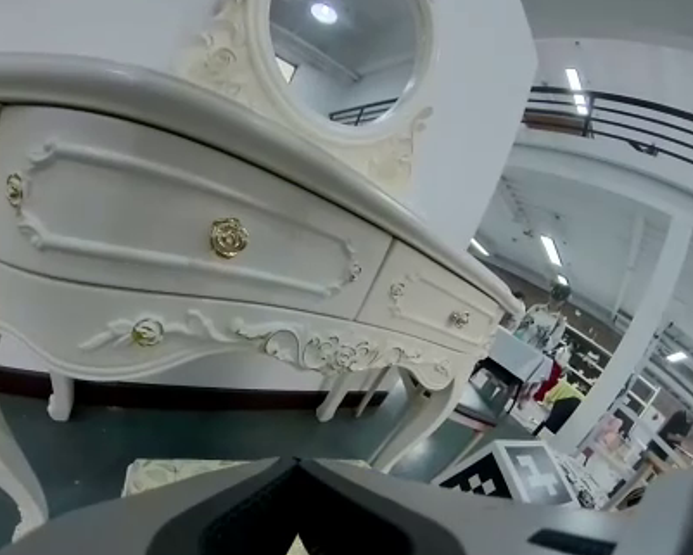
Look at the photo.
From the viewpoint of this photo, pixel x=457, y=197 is 1003 mm away.
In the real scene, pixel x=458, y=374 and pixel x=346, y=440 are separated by 610 mm, point to point.
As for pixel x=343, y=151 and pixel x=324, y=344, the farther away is pixel x=343, y=151.
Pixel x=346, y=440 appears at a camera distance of 950 mm.
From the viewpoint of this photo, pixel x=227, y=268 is 213 mm away.
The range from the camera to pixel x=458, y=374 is 613 mm.
